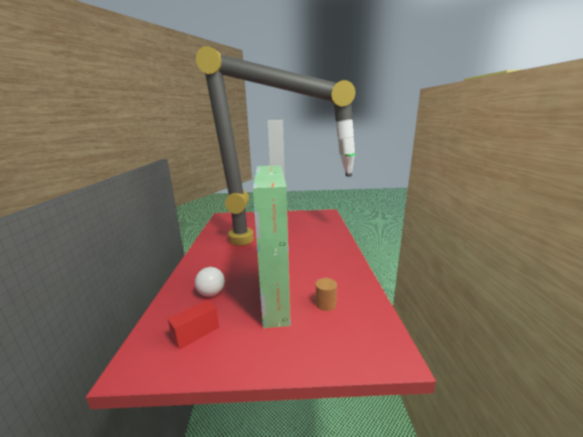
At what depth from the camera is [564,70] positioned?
527mm

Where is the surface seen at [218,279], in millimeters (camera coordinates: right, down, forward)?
(-168, 138, 631)

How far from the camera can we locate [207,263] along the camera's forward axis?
799 millimetres

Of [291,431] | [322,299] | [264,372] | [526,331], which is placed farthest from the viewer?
[291,431]

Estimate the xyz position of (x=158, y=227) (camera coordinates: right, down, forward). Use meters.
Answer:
(-0.501, 0.032, 1.036)

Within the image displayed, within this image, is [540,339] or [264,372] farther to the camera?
[540,339]

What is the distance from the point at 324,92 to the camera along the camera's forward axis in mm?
757

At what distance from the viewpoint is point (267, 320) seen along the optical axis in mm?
544

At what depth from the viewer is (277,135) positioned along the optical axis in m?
1.768

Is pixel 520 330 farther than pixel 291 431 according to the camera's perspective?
No

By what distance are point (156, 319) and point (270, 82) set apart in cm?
64.8

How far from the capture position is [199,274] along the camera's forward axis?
63.2 cm

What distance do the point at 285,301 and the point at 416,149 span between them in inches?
35.43

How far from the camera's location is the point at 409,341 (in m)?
0.509

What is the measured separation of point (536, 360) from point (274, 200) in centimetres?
67.7

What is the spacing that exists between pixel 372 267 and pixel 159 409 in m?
1.969

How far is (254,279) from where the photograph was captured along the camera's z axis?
718 millimetres
